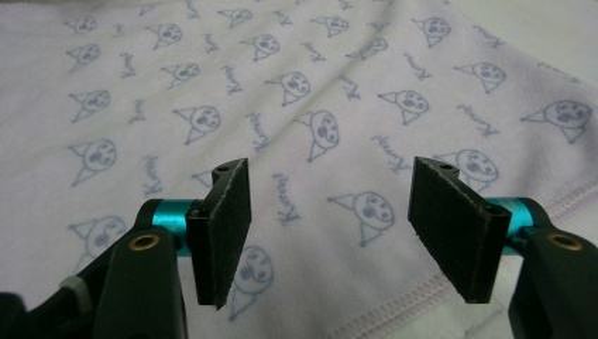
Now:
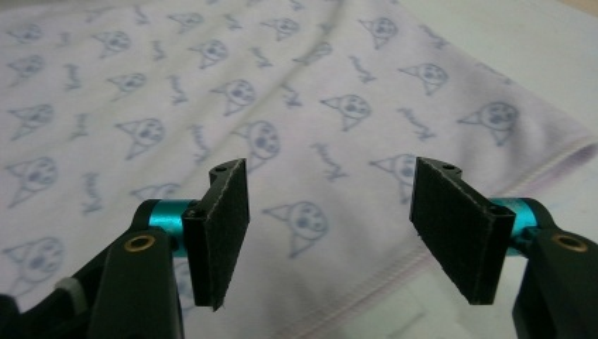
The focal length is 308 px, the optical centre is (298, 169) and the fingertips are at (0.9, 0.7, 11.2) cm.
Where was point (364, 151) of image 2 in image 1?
[426, 145]
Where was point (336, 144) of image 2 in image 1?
[397, 137]
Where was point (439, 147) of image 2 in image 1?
[504, 144]
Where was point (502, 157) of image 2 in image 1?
[576, 155]
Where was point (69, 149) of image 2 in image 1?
[128, 132]
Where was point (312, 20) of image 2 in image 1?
[362, 19]
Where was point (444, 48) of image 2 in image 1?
[501, 48]
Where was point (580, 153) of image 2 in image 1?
out of view
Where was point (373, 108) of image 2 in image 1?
[431, 103]
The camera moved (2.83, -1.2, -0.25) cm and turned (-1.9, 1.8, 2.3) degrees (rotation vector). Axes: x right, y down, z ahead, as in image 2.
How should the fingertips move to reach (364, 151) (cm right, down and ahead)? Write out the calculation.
Match in image 1: (426, 145)
Lens distortion: small
Corrected for the turn = (426, 145) rotated by (1.9, -1.8, -2.3) degrees = (414, 130)
Parallax in x = 414 − 364 = 50 px
Pixels from centre = 414 − 298 = 116 px
Depth = (focal length × move right − pixels from centre × move ahead) ÷ parallax = (308 × 2.83 − 116 × (-0.25)) ÷ 50 = (871.64 − (-29)) ÷ 50 = 900.64 ÷ 50 = 18.0 cm
Right of the camera = (x − centre x) × depth ÷ focal length = (364 − 298) × 18.0 ÷ 308 = 3.9 cm
Down from the camera = (y − centre y) × depth ÷ focal length = (151 − 169) × 18.0 ÷ 308 = -1.1 cm
Offset = (right, down, depth) − fingertips = (3.9, -1.1, 18.0) − (0.9, 0.7, 11.2) = (3.0, -1.8, 6.8) cm
Would the fingertips close on that exact spot? no
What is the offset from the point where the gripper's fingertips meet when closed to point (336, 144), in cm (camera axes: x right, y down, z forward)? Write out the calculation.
Match in image 1: (397, 137)
Lens distortion: small
Corrected for the turn = (397, 137) rotated by (1.9, -1.8, -2.3) degrees = (385, 123)
Parallax in x = 385 − 336 = 49 px
Pixels from centre = 385 − 298 = 87 px
Depth = (focal length × move right − pixels from centre × move ahead) ÷ parallax = (308 × 2.83 − 87 × (-0.25)) ÷ 49 = (871.64 − (-21.75)) ÷ 49 = 893.39 ÷ 49 = 18.2 cm
Right of the camera = (x − centre x) × depth ÷ focal length = (336 − 298) × 18.2 ÷ 308 = 2.2 cm
Down from the camera = (y − centre y) × depth ÷ focal length = (144 − 169) × 18.2 ÷ 308 = -1.5 cm
Offset = (right, down, depth) − fingertips = (2.2, -1.5, 18.2) − (0.9, 0.7, 11.2) = (1.3, -2.2, 7.0) cm
Would the fingertips close on that exact spot? no
